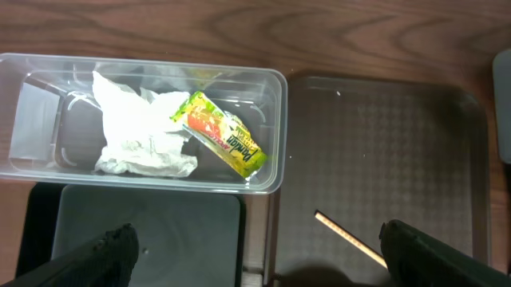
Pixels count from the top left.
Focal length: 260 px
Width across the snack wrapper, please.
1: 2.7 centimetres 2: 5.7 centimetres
2
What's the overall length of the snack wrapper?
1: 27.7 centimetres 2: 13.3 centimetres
2
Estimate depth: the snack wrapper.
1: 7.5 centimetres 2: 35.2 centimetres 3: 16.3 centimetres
2
